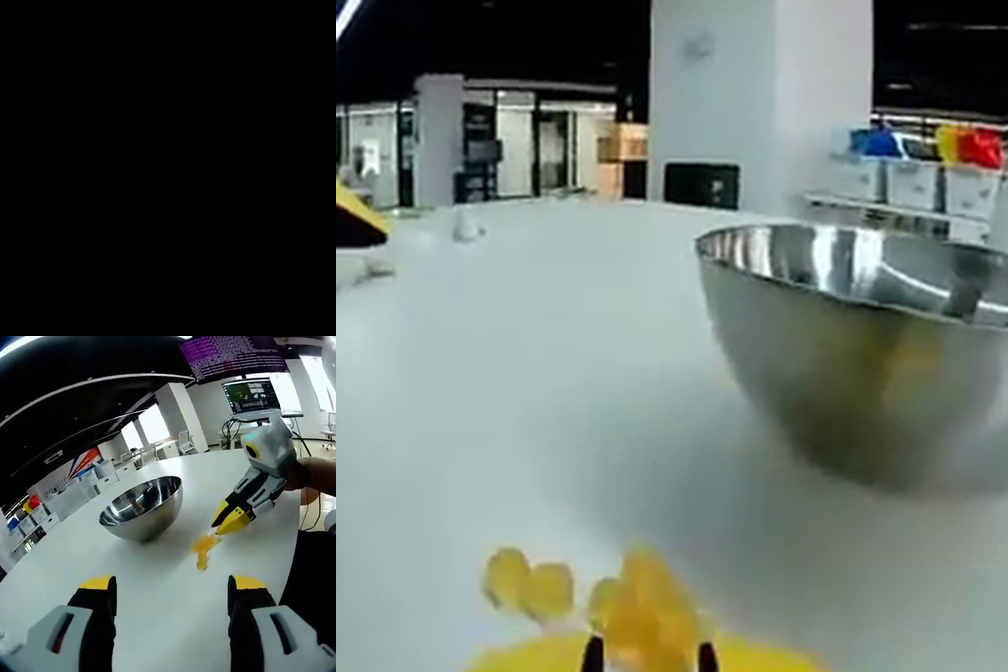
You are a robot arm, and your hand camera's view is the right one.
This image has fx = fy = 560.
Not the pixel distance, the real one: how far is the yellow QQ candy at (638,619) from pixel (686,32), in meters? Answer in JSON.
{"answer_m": 3.51}
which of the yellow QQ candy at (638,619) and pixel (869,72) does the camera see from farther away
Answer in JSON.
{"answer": "pixel (869,72)"}
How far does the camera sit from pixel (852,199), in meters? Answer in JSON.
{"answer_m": 2.64}
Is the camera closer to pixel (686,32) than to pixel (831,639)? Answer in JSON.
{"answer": false}
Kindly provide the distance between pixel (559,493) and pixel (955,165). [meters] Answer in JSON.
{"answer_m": 2.49}
